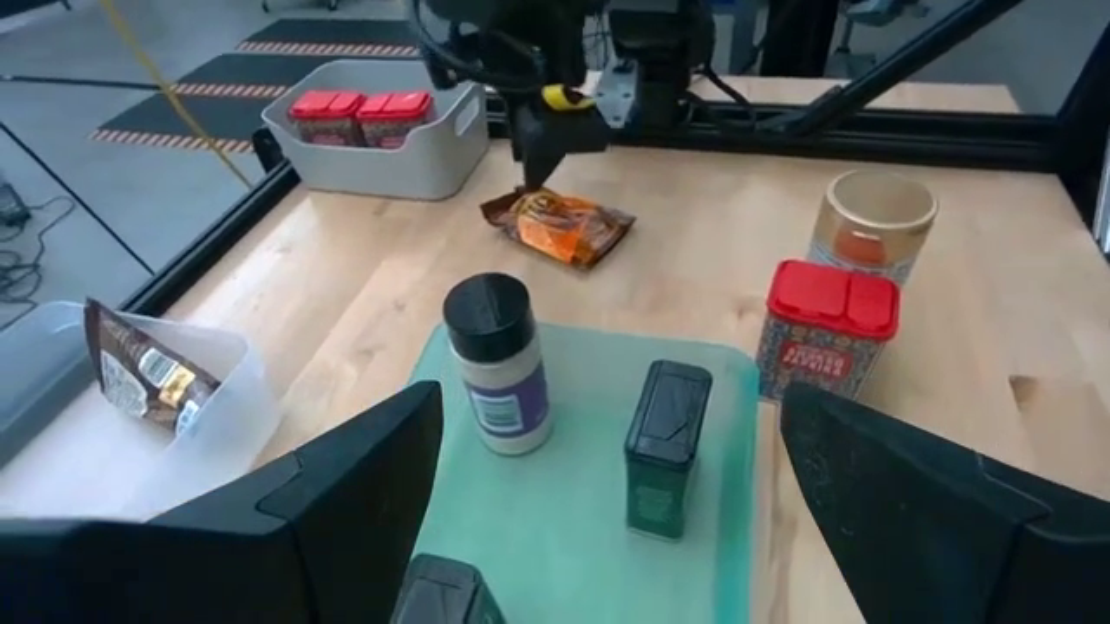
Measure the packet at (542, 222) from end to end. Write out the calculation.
True size ≈ 12.7 cm
Endpoints: (481, 204), (616, 244)
Apparent size = √((616 - 481)² + (244 - 204)²) = 141 px
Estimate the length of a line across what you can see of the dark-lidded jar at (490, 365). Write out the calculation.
True size ≈ 4.2 cm
Endpoints: (461, 372), (540, 355)
Apparent size = √((540 - 461)² + (372 - 355)²) = 81 px
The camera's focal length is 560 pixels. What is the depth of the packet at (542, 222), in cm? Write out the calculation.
Depth = focal length · true size / apparent size = 560 · 12.7 / 141 = 50.4 cm
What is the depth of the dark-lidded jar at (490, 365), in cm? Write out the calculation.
Depth = focal length · true size / apparent size = 560 · 4.2 / 81 = 29.0 cm
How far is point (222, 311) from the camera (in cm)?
46.6
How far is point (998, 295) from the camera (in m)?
0.402
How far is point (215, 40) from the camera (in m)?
3.533
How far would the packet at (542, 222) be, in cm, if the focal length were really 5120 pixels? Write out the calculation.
Depth = focal length · true size / apparent size = 5120 · 12.7 / 141 = 461.2 cm
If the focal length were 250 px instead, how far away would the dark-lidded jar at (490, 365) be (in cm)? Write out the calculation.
Depth = focal length · true size / apparent size = 250 · 4.2 / 81 = 13.0 cm
